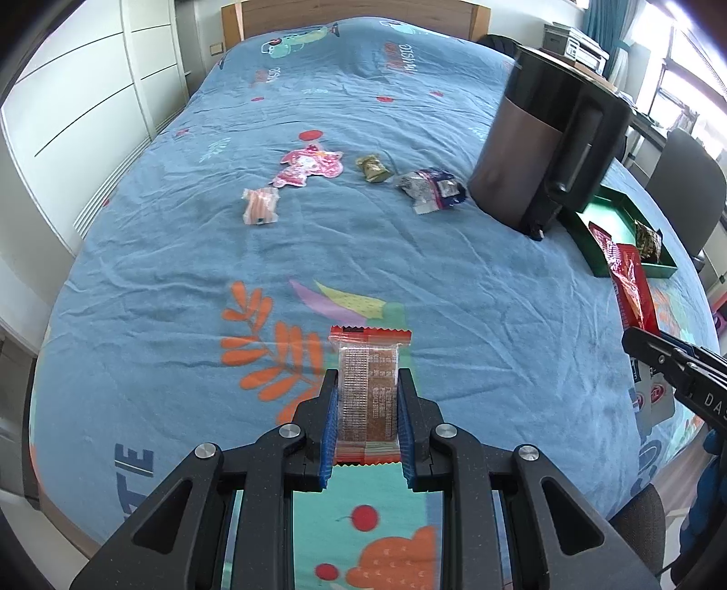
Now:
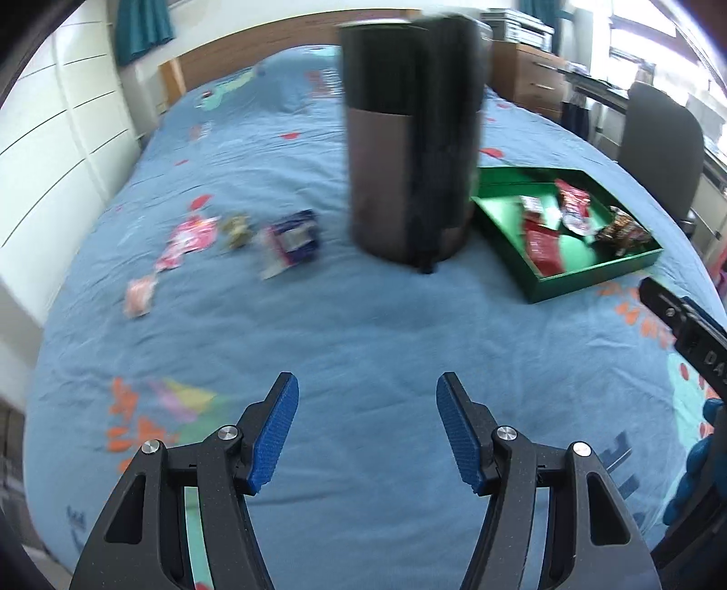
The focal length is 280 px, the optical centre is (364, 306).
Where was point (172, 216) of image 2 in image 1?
[276, 142]
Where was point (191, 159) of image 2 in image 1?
[270, 98]
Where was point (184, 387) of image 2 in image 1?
[346, 294]
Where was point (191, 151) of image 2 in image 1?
[266, 92]
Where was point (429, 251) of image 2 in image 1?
[539, 224]
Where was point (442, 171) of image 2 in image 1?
[588, 179]
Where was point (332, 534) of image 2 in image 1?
[503, 420]
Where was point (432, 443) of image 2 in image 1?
[557, 352]
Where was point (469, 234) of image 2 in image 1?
[556, 221]
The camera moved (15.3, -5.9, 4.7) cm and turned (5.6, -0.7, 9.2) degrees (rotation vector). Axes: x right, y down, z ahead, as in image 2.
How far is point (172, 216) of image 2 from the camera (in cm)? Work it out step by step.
In image 1: (276, 142)
Lens distortion: too large to triangulate
Estimated depth: about 39.4 cm
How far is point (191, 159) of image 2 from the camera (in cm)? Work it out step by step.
In image 1: (270, 98)
Lens distortion: too large to triangulate
Estimated depth: about 61.2 cm
